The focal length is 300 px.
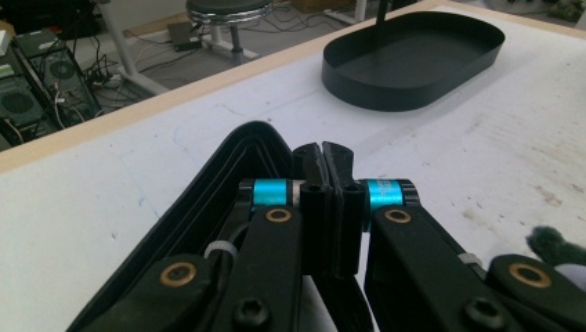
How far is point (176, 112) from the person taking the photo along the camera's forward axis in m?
0.338

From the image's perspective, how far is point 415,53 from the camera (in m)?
0.444

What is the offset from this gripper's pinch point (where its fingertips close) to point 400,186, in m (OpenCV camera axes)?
(0.024, -0.001, -0.019)

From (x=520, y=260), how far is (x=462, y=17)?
53.5cm

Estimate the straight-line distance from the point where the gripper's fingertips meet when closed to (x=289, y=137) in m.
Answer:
0.193

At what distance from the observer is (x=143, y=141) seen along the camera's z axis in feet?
0.990

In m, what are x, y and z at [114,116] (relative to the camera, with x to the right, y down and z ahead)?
(-0.210, -0.058, 0.349)

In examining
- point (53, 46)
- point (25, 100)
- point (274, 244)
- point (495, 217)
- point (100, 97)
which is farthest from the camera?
point (100, 97)

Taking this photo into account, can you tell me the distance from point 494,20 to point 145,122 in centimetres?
62.3

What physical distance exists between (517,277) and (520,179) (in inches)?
10.07

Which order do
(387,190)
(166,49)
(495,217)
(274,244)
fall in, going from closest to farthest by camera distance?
(274,244) < (387,190) < (495,217) < (166,49)

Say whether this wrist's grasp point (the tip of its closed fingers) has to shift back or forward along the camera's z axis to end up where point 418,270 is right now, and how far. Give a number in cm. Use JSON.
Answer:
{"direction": "back", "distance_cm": 5.6}

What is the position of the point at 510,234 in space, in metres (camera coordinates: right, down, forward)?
(0.160, 0.050, 0.219)

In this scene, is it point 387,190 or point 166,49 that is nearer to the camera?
point 387,190

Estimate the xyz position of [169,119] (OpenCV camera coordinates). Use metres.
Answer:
(-0.136, -0.051, 0.329)

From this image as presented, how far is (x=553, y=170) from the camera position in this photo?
0.266 metres

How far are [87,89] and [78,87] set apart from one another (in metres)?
0.037

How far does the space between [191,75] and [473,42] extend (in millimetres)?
1579

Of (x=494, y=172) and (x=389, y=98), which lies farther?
(x=389, y=98)

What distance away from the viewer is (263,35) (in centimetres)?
215.5

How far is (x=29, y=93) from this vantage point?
3.495ft

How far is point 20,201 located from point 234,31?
3.535 feet

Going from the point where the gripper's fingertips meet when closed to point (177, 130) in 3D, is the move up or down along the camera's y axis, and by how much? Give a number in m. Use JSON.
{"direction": "up", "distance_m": 0.044}

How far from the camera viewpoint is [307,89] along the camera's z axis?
1.217 feet

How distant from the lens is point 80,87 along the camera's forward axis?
1.309 meters

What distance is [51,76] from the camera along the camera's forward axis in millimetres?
1227

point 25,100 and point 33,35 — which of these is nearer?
point 25,100
